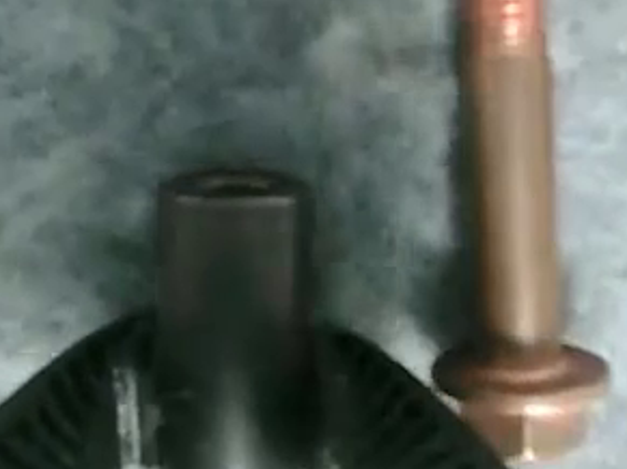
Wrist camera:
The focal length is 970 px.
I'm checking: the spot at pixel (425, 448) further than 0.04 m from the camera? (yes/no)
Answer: yes
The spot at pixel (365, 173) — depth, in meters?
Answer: 0.13 m
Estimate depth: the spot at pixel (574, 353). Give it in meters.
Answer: 0.13 m
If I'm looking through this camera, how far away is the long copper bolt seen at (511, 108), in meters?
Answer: 0.12 m
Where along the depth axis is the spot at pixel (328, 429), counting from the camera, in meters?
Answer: 0.12 m
